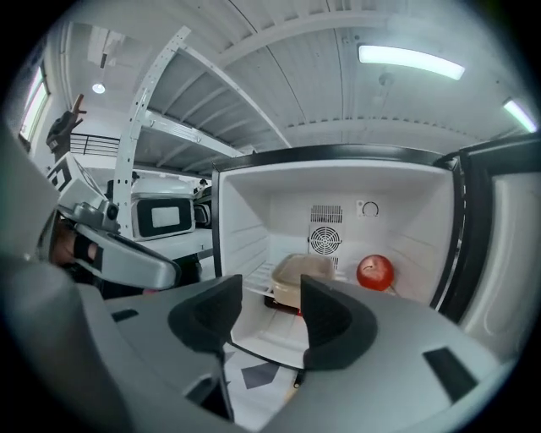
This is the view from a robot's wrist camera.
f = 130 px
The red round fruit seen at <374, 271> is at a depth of twenty centimetres.
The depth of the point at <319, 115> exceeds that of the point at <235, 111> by one hundred twenty centimetres.
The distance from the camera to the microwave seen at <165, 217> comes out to forty-four centimetres.
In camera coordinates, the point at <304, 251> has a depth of thirty-seven centimetres.
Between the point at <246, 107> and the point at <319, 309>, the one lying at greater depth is the point at <246, 107>.
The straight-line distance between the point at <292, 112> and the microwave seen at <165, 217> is two hundred fifty-five centimetres.
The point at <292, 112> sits one hundred ninety-five centimetres from the camera.
